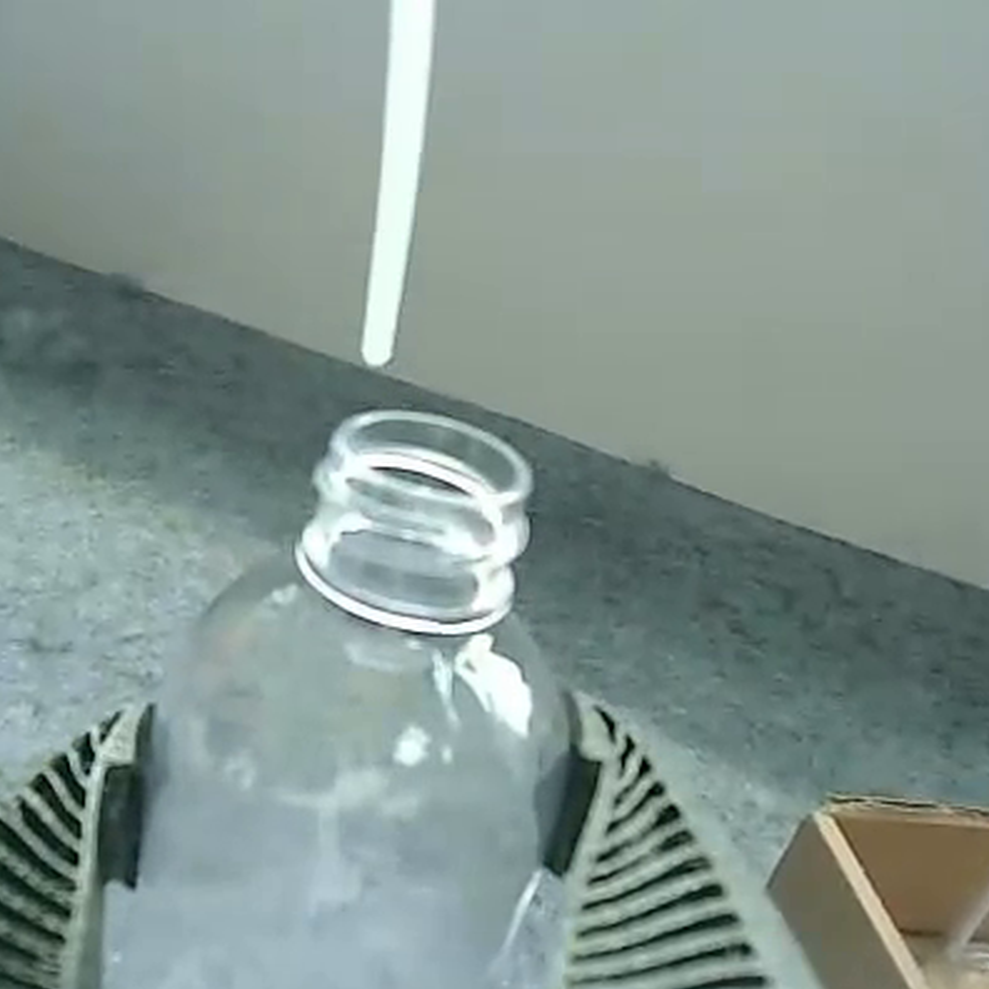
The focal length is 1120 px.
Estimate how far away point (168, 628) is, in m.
0.32
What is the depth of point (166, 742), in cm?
11.8
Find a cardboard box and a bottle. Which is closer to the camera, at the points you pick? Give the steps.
Cardboard box: at (842, 897), depth ≈ 24.2 cm
Bottle: at (360, 725), depth ≈ 10.7 cm
Comparison: 10.7 < 24.2
Answer: bottle
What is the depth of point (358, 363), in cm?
49.2
